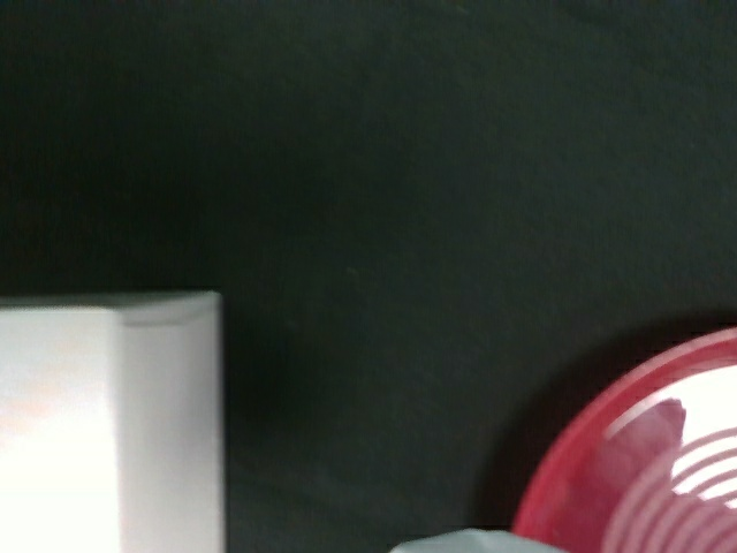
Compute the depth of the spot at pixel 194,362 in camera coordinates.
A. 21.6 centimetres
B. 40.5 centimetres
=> A
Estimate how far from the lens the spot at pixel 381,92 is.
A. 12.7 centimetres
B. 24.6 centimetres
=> B
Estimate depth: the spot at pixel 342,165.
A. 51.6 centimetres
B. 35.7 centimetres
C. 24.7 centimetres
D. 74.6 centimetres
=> C
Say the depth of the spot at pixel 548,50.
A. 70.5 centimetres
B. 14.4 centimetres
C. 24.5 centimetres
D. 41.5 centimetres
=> C
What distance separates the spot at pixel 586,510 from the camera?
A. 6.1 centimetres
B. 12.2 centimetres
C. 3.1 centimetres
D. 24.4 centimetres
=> D
